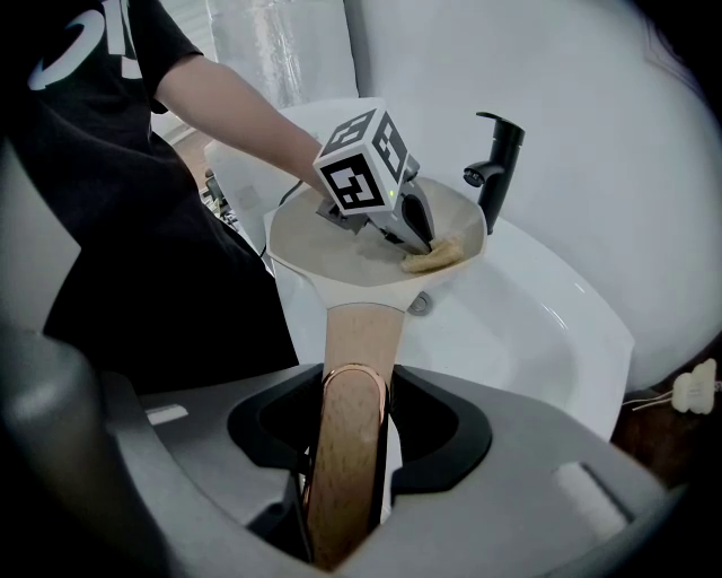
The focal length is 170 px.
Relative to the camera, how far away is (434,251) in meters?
0.229

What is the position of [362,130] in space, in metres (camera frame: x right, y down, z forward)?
(0.001, -0.121, 0.106)

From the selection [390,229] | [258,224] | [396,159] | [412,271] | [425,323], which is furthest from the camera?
[258,224]

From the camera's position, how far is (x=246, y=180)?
0.347m

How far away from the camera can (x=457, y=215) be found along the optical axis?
25.0 cm

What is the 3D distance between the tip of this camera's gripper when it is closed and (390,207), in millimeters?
135

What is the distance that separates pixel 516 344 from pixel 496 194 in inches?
9.32

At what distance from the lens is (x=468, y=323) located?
25.7 cm

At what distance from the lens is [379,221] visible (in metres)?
0.182

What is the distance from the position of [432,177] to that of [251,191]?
484 mm

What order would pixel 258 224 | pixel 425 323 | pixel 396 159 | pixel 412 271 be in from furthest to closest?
pixel 258 224 → pixel 425 323 → pixel 412 271 → pixel 396 159

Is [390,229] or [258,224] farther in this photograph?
[258,224]

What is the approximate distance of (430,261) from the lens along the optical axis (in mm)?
226

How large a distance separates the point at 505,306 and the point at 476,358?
97mm

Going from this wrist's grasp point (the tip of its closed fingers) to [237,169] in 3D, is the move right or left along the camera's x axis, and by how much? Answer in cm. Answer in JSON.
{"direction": "left", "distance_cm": 30.1}

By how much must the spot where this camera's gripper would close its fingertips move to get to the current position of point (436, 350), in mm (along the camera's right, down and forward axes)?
(131, 57, 156)

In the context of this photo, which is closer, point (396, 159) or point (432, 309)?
point (396, 159)

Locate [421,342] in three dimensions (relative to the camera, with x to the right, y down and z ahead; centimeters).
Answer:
(10.3, 10.0, 27.8)

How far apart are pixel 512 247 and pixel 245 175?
613 millimetres

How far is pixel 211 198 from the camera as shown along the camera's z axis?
200.7 cm

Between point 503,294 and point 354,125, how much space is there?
309 mm

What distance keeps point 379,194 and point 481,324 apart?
0.256 meters

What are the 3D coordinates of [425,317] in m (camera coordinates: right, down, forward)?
(0.117, 0.060, 0.298)

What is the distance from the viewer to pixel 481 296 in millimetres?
258

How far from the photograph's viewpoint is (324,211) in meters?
0.244

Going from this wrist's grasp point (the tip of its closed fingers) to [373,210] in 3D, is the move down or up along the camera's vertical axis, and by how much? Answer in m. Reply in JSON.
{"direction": "up", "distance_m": 0.127}

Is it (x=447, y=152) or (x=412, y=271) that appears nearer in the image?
(x=412, y=271)
